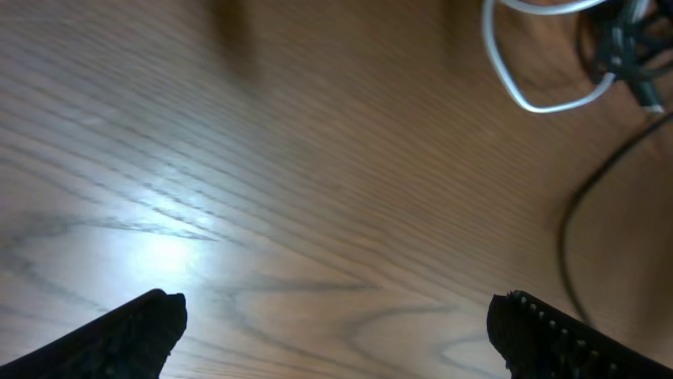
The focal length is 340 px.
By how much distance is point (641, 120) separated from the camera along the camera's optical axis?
0.801 feet

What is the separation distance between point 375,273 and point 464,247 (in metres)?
0.069

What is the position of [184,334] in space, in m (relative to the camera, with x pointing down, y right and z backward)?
(0.091, -0.098, -0.215)

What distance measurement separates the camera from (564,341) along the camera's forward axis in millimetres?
72

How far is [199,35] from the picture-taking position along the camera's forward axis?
147 mm

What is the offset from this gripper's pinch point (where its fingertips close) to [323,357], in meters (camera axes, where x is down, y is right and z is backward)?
(0.094, -0.011, -0.165)

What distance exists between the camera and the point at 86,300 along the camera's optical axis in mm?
187

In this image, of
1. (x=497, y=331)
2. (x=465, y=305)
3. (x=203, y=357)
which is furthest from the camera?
(x=465, y=305)

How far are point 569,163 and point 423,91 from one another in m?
0.136

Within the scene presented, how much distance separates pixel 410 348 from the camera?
28.5 cm

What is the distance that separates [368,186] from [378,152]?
2.2cm

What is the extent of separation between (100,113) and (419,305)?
238mm

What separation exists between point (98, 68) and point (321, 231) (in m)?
0.136

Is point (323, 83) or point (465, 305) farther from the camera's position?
point (465, 305)

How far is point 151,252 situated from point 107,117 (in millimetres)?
74

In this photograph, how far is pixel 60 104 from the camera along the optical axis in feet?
0.472

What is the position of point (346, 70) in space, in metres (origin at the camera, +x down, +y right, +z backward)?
(-0.060, 0.004, -0.171)

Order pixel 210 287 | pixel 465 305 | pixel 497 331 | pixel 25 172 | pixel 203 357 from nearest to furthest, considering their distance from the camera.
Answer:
pixel 497 331 < pixel 25 172 < pixel 210 287 < pixel 203 357 < pixel 465 305

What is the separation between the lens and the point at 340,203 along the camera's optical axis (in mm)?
204

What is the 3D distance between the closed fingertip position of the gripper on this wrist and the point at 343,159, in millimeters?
109

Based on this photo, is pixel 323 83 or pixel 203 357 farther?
pixel 203 357

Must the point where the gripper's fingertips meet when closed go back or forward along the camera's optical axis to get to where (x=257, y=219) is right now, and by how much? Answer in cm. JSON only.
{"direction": "forward", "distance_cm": 9.8}

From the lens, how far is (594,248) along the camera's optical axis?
0.973 feet

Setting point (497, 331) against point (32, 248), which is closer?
point (497, 331)

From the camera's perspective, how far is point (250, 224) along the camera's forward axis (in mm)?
194

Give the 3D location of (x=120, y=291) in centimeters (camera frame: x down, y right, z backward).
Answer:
(5.7, -12.3, -19.0)

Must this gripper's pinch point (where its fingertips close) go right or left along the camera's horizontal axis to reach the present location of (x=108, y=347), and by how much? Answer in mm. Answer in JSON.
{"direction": "left", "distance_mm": 47}
